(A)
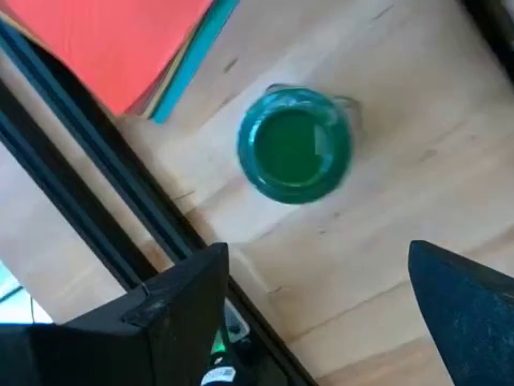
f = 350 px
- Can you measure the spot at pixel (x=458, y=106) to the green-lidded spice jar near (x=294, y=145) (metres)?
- 0.139 m
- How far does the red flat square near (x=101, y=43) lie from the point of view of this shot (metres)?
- 0.235 m
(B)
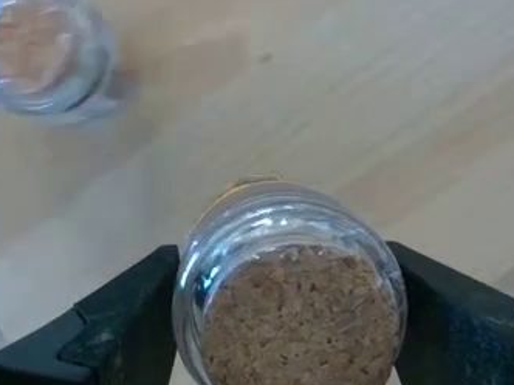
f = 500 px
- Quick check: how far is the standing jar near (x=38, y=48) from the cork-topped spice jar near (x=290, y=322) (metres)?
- 0.106 m
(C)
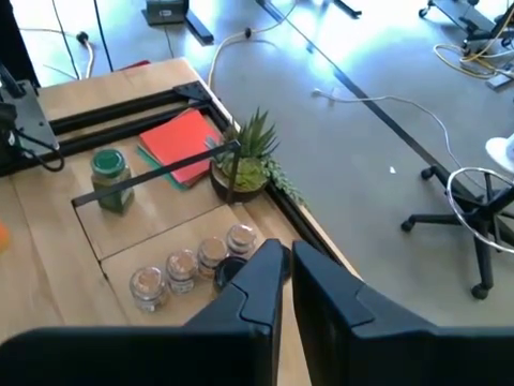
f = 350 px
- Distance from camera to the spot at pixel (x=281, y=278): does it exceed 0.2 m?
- no
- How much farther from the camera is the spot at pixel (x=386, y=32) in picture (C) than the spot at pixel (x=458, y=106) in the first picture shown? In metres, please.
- 2.552 m
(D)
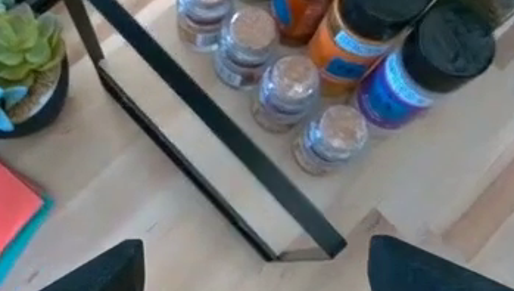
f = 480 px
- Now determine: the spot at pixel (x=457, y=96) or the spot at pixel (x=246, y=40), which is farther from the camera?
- the spot at pixel (x=457, y=96)
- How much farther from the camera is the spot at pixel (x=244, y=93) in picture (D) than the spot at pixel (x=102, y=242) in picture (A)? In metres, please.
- 0.074 m
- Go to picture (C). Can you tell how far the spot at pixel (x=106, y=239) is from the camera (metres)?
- 0.523 m
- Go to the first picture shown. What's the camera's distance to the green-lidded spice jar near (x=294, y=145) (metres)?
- 0.128 m
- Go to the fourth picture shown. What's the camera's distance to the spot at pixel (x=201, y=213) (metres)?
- 0.381 m
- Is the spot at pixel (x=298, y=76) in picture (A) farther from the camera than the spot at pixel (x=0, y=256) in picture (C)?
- no
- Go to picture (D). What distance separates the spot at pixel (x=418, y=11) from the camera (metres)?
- 0.276 m
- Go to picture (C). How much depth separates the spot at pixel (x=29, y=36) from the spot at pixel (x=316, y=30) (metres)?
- 0.659 m
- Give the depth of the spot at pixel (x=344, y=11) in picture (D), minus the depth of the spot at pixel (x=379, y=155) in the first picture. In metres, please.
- 0.061 m
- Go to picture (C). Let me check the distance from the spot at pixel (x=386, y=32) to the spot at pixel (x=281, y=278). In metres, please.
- 3.146 m
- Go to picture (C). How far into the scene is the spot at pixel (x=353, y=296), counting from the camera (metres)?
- 0.069 m
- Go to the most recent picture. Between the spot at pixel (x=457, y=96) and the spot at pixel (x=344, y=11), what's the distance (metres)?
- 0.207 m
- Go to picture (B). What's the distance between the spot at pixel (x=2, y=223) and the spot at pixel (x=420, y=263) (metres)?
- 0.165 m
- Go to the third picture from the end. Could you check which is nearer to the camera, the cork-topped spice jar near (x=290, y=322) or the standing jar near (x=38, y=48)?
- the cork-topped spice jar
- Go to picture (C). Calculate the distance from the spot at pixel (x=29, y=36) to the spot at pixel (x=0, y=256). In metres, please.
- 1.978 m
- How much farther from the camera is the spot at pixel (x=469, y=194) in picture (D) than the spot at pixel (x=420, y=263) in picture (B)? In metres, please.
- 0.329 m
